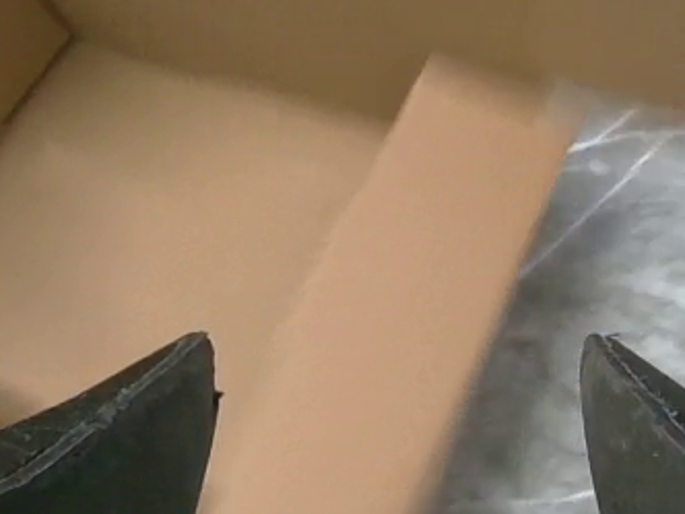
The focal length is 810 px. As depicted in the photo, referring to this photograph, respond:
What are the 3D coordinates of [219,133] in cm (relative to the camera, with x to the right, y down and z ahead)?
(-5.6, -5.8, 38.5)

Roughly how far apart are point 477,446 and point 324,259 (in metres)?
0.108

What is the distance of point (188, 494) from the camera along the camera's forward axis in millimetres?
135

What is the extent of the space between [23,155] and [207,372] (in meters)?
0.296

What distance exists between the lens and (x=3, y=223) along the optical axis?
39.4 centimetres

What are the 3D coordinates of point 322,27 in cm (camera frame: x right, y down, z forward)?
(-0.7, -8.6, 30.6)

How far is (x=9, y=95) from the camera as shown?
0.403m

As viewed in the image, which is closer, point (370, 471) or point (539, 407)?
point (370, 471)

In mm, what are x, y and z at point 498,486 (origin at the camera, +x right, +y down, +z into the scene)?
(59, 87, 304)

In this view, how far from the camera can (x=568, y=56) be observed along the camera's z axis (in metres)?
0.250

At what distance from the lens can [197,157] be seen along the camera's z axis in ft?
1.256

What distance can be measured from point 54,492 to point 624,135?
0.999ft

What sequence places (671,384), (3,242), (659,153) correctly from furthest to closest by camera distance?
1. (3,242)
2. (659,153)
3. (671,384)

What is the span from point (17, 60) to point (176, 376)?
0.320 metres

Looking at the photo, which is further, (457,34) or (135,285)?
(135,285)

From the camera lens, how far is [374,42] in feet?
0.979

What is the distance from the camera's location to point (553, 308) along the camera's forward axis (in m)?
0.322

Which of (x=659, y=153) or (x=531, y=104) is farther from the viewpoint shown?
(x=659, y=153)

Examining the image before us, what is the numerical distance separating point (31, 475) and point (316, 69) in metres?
0.271

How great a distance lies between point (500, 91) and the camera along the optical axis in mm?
273

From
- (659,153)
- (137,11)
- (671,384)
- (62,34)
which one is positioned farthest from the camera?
(62,34)

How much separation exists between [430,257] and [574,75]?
76 mm

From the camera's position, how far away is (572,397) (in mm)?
308
